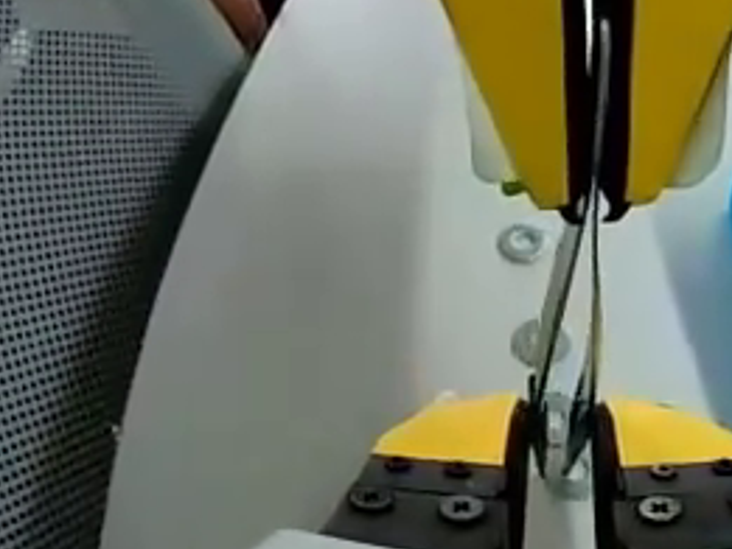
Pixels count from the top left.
[INFO] measured depth of the point at (598, 60): 6 cm.
[INFO] the point at (680, 247) camera depth: 17 cm.
[INFO] the point at (520, 15) observed depth: 5 cm.
[INFO] z offset the point at (91, 219) from the point at (525, 242): 3 cm.
